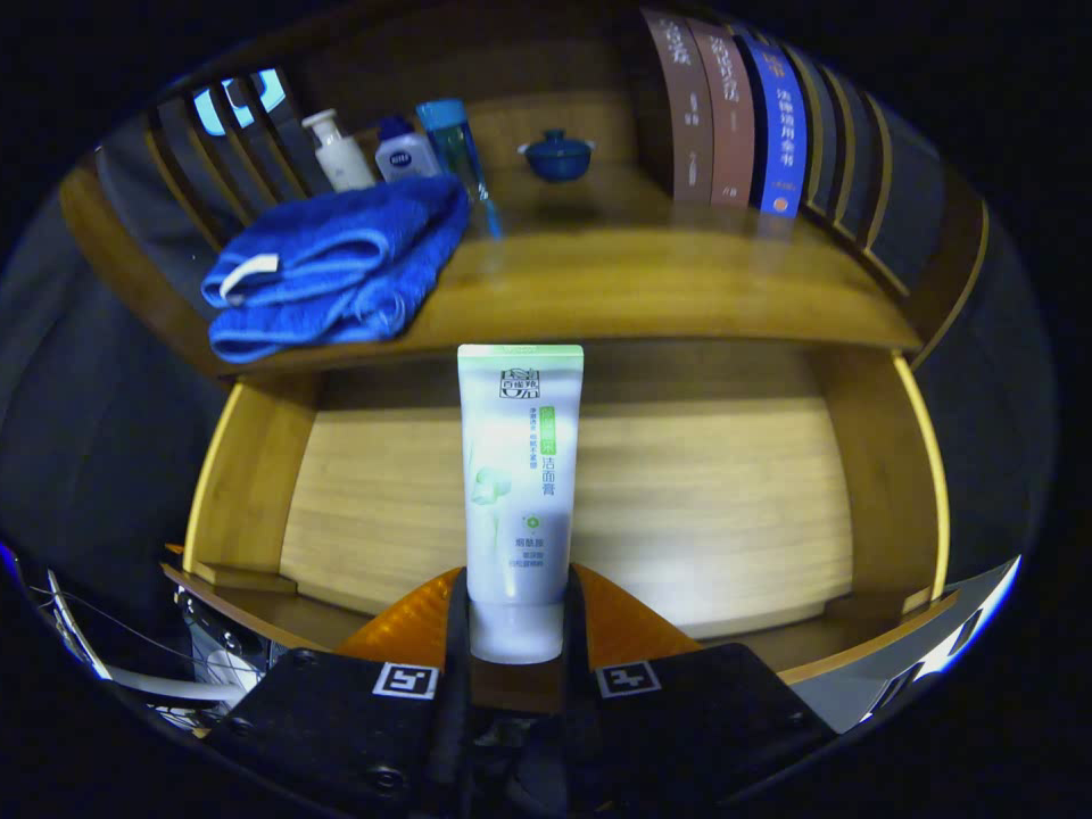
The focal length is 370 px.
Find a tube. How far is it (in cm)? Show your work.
Position in the image: (520, 478)
Endpoints: (465, 505), (573, 505)
Size in pixels = 573 - 465 = 108 px
Real size ≈ 3.4 cm
Depth = focal length × real size / size in pixels = 370 × 3.4 / 108 = 11.6 cm
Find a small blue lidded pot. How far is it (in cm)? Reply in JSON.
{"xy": [557, 154], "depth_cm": 24.2}
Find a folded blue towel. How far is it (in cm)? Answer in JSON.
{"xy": [336, 273], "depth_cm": 18.3}
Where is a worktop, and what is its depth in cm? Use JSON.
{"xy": [648, 284], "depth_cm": 18.9}
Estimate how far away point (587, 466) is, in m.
0.267
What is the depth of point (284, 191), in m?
0.253
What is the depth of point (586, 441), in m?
0.276
